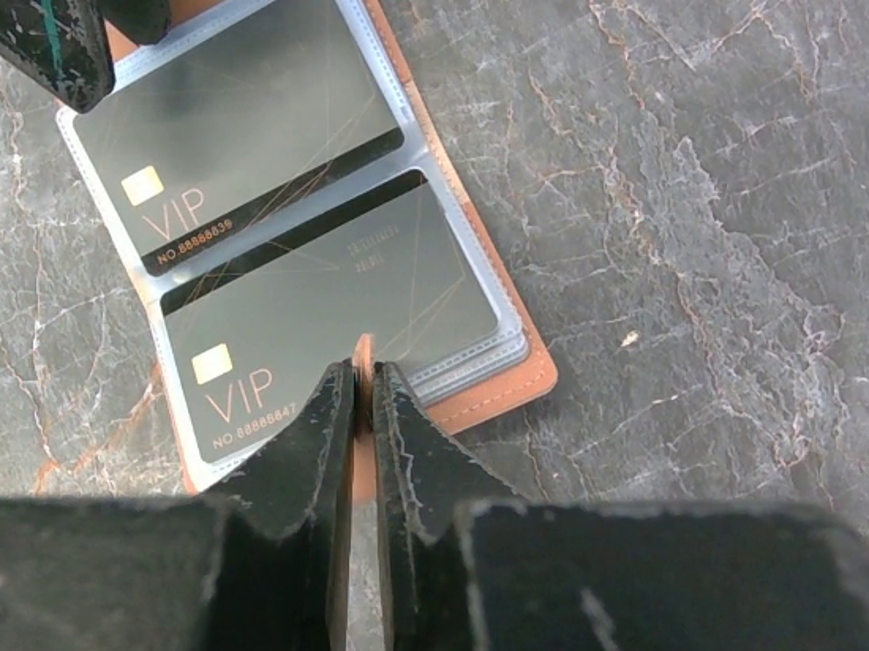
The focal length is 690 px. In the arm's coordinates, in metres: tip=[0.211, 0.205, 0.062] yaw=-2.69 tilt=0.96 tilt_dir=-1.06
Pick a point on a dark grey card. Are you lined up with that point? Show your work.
Dark grey card: pixel (367, 272)
Going straight down, the gripper lands at: (384, 368)
Offset right in the image ≈ -0.003 m
Offset up in the image ≈ 0.027 m
Image right, in the arm's axes = (cos(yaw), sin(yaw)) = (cos(-2.69), sin(-2.69)) = (-0.900, -0.436)
Image up, in the arm's axes = (-sin(yaw), cos(yaw)) = (0.436, -0.900)
Move = offset right × image right + offset up × image up = -0.003 × (-0.900, -0.436) + 0.027 × (0.436, -0.900) = (0.014, -0.023) m
New position = tip + move = (0.211, 0.205) + (0.014, -0.023) = (0.225, 0.182) m
Distance to move = √(0.014² + (-0.023)²) = 0.027 m
Lined up (within 0.02 m)? 0.027 ≥ 0.02, so no
